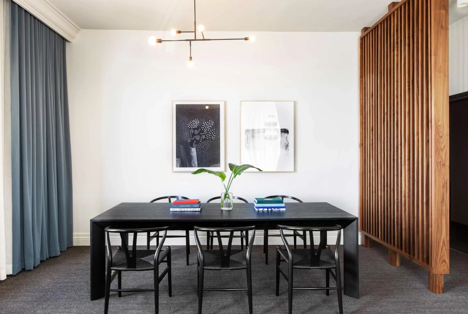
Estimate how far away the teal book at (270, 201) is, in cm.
290.8
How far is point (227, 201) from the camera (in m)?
2.947
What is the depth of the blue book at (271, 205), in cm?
286.5
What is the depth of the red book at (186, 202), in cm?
294.1
